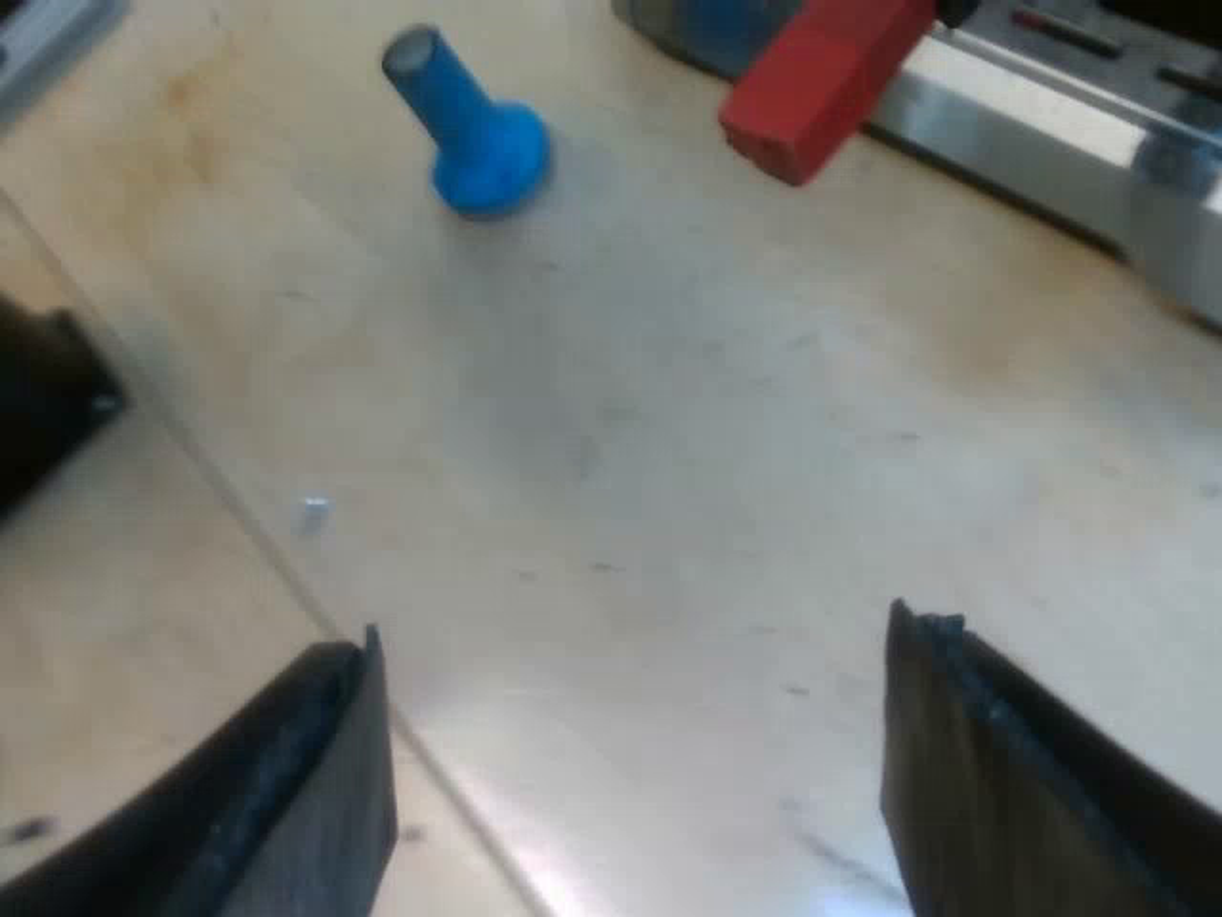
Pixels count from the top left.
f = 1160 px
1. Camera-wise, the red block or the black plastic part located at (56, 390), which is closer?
The red block
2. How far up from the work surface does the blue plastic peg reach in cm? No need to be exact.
7 centimeters
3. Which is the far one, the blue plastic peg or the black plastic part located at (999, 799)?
The blue plastic peg
